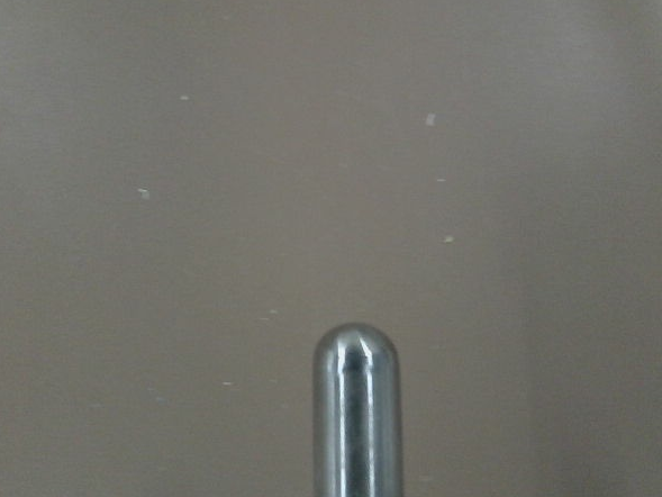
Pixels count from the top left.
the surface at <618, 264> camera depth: 0.30 metres.
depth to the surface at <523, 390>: 0.29 metres.
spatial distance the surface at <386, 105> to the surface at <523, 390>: 0.18 metres.
